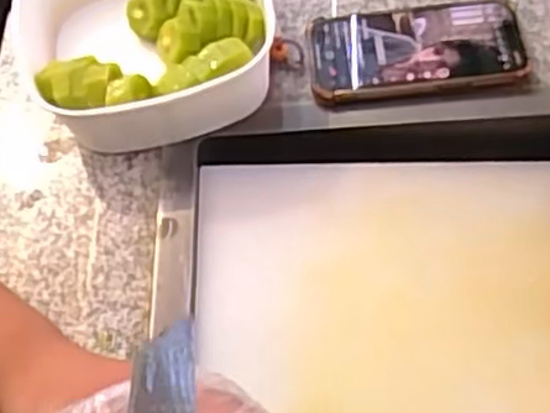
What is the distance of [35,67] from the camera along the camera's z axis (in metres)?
0.576

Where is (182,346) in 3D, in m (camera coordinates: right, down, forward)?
(-0.026, 0.040, 0.229)

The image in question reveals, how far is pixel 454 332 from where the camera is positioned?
49.8cm

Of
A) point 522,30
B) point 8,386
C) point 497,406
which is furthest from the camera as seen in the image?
point 522,30

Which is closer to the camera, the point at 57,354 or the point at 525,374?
the point at 57,354

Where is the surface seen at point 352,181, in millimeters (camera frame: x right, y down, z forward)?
(55, -18, 561)

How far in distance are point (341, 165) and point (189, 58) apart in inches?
5.08

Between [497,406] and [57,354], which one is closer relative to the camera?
[57,354]

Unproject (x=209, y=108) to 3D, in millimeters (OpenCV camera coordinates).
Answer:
(-43, -66, 538)

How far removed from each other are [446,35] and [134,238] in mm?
262

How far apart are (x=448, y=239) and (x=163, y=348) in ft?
1.112

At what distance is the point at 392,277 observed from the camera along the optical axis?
523 mm

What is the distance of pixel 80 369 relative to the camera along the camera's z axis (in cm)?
30.5

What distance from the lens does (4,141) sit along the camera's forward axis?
59.6cm

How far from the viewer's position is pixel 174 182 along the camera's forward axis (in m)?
0.554

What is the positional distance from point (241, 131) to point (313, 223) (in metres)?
0.087

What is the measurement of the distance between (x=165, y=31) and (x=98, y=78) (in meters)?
0.068

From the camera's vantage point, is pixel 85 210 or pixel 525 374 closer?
pixel 525 374

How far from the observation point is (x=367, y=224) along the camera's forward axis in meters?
0.543

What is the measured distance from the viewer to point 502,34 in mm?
558

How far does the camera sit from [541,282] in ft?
1.645

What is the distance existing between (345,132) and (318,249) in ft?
0.283

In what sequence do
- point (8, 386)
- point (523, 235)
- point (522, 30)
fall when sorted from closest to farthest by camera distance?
point (8, 386) < point (523, 235) < point (522, 30)
